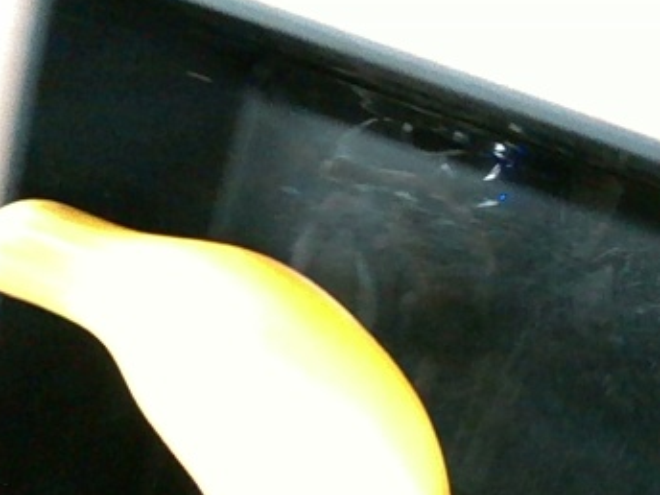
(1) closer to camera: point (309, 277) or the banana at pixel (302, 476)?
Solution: the banana at pixel (302, 476)
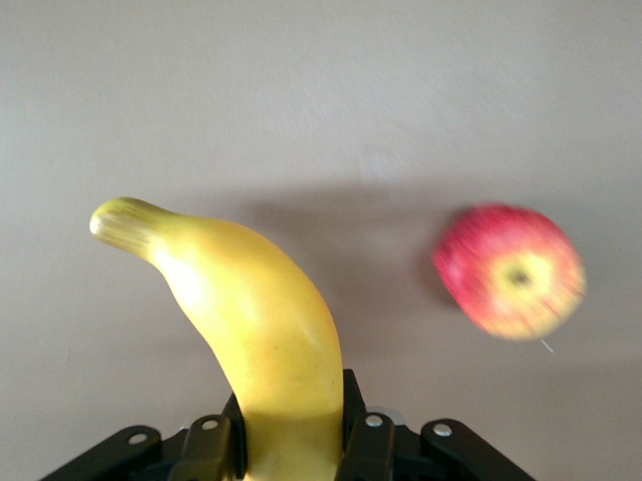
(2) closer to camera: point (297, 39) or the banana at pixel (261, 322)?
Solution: the banana at pixel (261, 322)
